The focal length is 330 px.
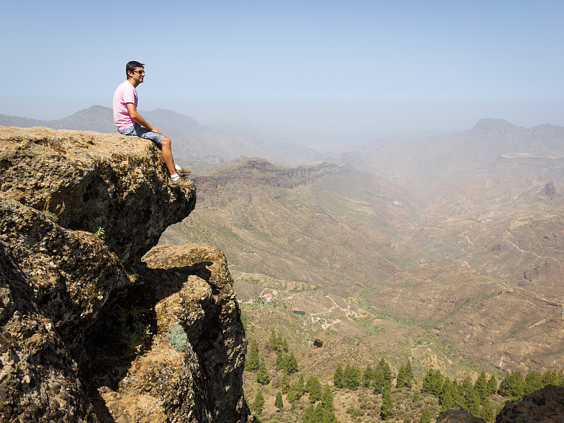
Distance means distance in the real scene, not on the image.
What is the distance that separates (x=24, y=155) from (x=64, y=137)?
2189mm

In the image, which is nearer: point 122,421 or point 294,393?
point 122,421

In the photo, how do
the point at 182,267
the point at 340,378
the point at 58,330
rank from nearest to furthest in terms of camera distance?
the point at 58,330 → the point at 182,267 → the point at 340,378

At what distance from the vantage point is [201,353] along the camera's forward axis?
40.4 feet

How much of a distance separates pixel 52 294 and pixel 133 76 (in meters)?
7.48

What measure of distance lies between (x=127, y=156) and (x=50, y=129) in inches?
98.5

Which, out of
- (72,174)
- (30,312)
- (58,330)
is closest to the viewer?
(30,312)

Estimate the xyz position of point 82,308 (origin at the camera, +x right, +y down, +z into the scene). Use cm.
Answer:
(-444, 215, 730)

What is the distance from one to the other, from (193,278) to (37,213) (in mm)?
6437

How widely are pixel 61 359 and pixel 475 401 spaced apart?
60.8 meters

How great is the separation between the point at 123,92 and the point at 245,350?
12.3m

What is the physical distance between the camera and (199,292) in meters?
11.6

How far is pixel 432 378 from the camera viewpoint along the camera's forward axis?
5576cm

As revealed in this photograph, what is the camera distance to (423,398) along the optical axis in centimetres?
5075

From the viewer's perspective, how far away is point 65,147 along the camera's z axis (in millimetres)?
9014

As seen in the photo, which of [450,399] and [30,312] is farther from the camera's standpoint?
[450,399]

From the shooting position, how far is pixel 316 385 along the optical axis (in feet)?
167

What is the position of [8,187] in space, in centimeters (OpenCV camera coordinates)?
(-614, -53, 739)

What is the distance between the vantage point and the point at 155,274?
11.4 meters

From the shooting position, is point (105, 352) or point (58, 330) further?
point (105, 352)

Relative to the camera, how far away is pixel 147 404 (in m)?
7.72

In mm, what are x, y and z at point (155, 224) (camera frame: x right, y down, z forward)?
(-4507, 485, 11724)

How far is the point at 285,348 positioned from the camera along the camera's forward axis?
77238 mm
